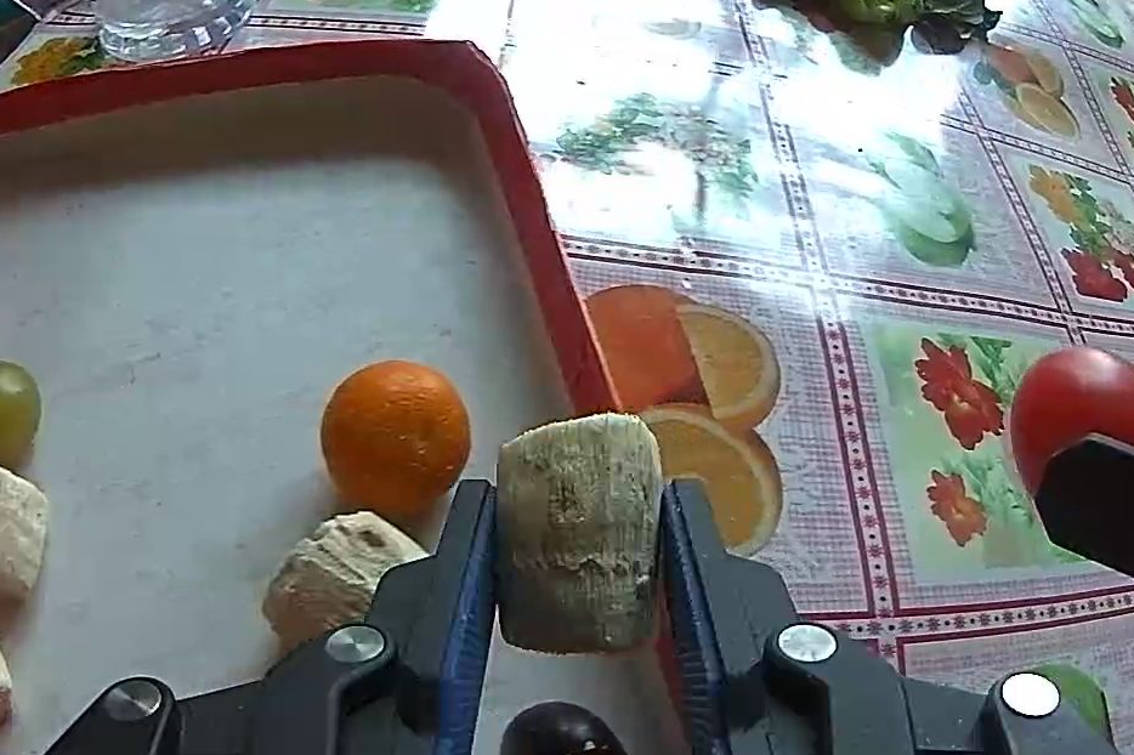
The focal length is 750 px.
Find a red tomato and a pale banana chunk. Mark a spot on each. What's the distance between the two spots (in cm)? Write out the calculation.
Red tomato: at (1076, 391), depth ≈ 10.5 cm
Pale banana chunk: at (577, 484), depth ≈ 10.7 cm
Difference across the image ≈ 8.4 cm
Depth difference = 10.7 - 10.5 = 0.2 cm
Distance = √(difference across the image² + depth difference²) = √(8.4² + 0.2²) = 8.4 cm
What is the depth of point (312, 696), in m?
0.07
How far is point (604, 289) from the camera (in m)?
0.23
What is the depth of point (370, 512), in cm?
14.9
